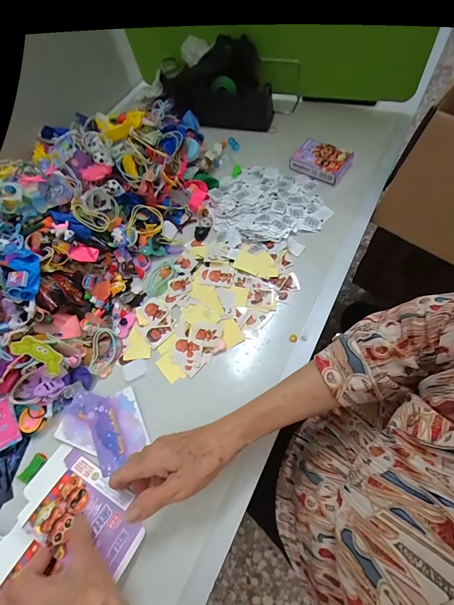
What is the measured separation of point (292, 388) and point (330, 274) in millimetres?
227

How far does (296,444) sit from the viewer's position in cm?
45.4

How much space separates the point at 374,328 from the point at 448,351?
63 millimetres

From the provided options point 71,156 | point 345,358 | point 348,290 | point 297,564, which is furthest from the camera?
point 348,290

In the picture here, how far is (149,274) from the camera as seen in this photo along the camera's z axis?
1.623 ft

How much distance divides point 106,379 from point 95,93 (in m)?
0.670

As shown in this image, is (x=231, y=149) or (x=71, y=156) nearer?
(x=71, y=156)

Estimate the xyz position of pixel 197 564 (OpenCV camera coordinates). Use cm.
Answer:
(-3.0, 27.3, 32.5)

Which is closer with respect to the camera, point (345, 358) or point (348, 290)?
point (345, 358)

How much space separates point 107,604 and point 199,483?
10.6 centimetres

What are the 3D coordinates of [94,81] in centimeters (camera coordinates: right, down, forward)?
(-30.0, -49.9, 70.3)

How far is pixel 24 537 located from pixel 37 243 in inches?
14.11

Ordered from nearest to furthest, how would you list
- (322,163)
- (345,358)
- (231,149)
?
1. (345,358)
2. (322,163)
3. (231,149)

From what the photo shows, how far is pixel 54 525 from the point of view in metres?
0.336

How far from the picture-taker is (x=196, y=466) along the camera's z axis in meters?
0.282

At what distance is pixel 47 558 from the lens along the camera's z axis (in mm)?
317

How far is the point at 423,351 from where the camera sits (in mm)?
290

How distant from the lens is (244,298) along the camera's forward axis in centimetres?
44.8

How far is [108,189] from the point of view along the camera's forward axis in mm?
483

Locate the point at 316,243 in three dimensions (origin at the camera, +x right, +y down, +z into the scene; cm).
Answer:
(14.3, -9.5, 49.9)

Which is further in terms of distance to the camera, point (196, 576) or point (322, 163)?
point (322, 163)

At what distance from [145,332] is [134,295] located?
0.067 meters

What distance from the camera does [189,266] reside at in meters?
0.485
